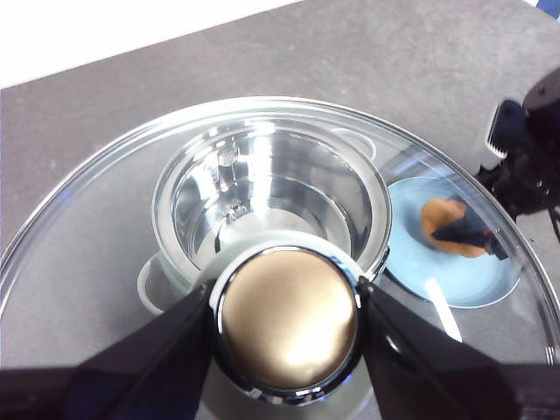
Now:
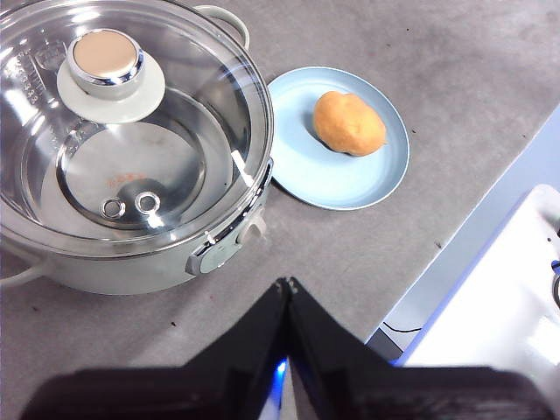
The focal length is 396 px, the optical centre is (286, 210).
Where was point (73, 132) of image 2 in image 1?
[231, 211]
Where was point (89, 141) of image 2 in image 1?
[241, 219]
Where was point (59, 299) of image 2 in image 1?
hidden
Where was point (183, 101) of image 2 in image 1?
[316, 197]
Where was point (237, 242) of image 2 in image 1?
hidden
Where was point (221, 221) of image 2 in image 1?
hidden
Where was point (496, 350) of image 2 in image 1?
out of view
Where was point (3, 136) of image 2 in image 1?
[189, 208]
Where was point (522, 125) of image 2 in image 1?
out of view
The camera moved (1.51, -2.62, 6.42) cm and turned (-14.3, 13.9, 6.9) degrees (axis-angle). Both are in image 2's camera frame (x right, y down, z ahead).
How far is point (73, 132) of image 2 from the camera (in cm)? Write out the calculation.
In image 1: (231, 211)
Lens distortion: small
With the camera's turn undone = (231, 211) rotated by (14.3, -13.9, -6.9) degrees = (118, 120)
Disparity in x = 118 − 73 = 45 px
Pixels from centre = 118 − 286 = -168 px
Depth = (focal length × move right − pixels from centre × move ahead) / disparity = (396 × 1.51 − (-168) × 6.42) / 45 = (597.96 − (-1078.56)) / 45 = 1676.52 / 45 = 37.3 cm
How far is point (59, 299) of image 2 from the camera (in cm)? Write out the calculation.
In image 1: hidden, so can't triangulate
Depth ≈ 37.7 cm
